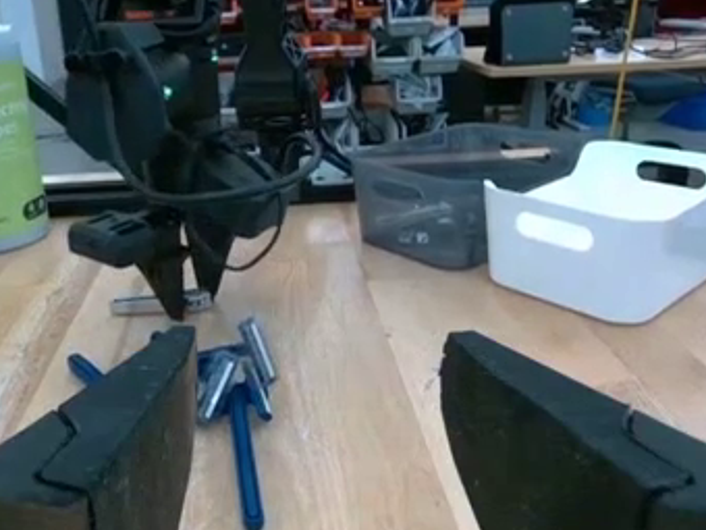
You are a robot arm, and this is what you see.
[request] Could you estimate how far the spot at pixel 314,422 is from the camera?
[reply] 39.3 centimetres
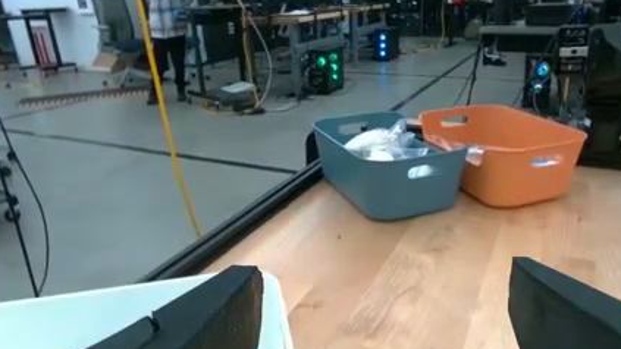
[request] Could you estimate how far the spot at pixel 171,332 is from the camera?
[reply] 7.0 centimetres
